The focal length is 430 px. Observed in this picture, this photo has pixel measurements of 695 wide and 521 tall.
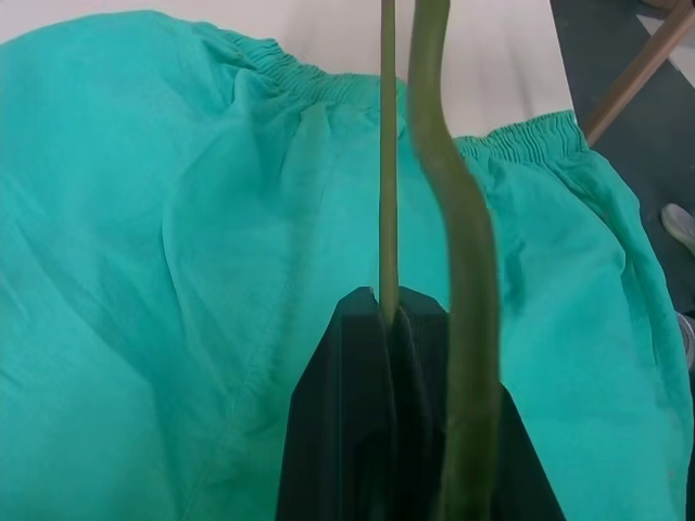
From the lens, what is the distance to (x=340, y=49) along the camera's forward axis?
0.960 ft

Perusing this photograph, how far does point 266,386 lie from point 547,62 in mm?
324

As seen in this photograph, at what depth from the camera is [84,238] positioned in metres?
0.166

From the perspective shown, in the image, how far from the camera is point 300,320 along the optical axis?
0.160m

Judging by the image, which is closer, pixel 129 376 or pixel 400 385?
pixel 400 385

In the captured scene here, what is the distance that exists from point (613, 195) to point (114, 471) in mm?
258

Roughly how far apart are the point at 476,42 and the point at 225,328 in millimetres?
297

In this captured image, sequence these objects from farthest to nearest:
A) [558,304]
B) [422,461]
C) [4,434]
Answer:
[558,304] > [4,434] > [422,461]

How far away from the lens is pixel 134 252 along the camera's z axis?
0.540ft

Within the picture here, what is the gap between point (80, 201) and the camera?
17.4 centimetres

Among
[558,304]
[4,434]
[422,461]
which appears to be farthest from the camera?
[558,304]

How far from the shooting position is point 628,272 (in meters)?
0.221

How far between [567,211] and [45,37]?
0.272 m

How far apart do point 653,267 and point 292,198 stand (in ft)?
0.603

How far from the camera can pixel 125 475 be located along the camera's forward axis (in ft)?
0.436

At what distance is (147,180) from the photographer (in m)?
0.177

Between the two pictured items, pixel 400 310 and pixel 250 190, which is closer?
pixel 400 310

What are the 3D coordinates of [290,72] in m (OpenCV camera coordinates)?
(-0.032, -0.106, 0.240)

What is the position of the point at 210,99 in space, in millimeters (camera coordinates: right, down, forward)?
(-66, -77, 203)

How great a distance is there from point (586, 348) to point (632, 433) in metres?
0.037

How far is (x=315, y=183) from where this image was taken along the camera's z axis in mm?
189

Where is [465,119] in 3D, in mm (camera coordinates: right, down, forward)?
(73, -89, 268)

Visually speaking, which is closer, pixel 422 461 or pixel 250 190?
pixel 422 461
